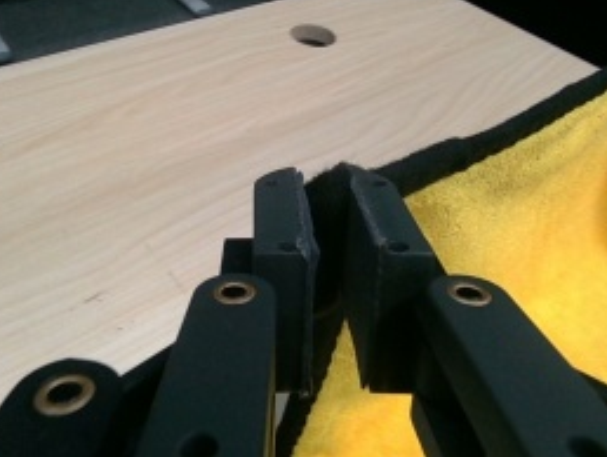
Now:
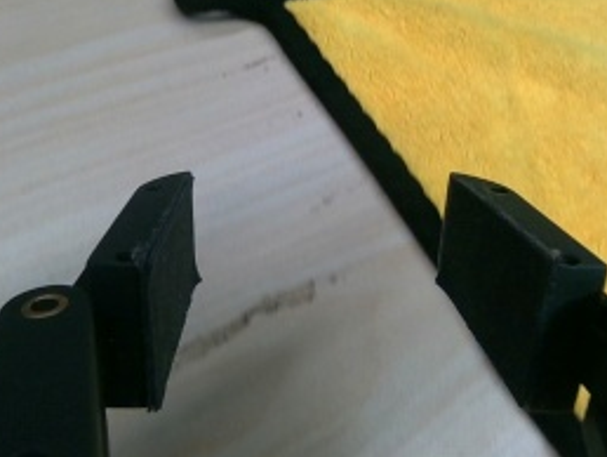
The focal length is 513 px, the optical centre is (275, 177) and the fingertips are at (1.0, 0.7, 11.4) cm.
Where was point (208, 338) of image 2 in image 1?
out of view
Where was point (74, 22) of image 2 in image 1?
out of view
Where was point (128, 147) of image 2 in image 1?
[2, 369]
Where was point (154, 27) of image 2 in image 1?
[24, 281]
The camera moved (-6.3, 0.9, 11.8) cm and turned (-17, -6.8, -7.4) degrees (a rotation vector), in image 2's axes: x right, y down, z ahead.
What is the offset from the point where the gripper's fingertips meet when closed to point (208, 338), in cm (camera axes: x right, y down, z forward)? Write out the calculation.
Match in image 1: out of view, so can't triangulate
Depth by eye ≈ 13.9 cm
Right of the camera = (x − centre x) × depth ÷ focal length = (208 − 275) × 13.9 ÷ 513 = -1.8 cm
Down from the camera = (y − centre y) × depth ÷ focal length = (338 − 177) × 13.9 ÷ 513 = 4.4 cm
Offset = (right, down, depth) − fingertips = (-1.8, 4.4, 13.9) − (1.0, 0.7, 11.4) = (-2.8, 3.7, 2.5) cm
Between the fingers? no
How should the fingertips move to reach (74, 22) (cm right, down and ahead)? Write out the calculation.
Match in image 1: out of view, so can't triangulate
Depth by eye ≈ 18.7 cm
Right of the camera = (x − centre x) × depth ÷ focal length = (74 − 275) × 18.7 ÷ 513 = -7.3 cm
Down from the camera = (y − centre y) × depth ÷ focal length = (22 − 177) × 18.7 ÷ 513 = -5.7 cm
Offset = (right, down, depth) − fingertips = (-7.3, -5.7, 18.7) − (1.0, 0.7, 11.4) = (-8.3, -6.4, 7.3) cm
Between the fingers? no
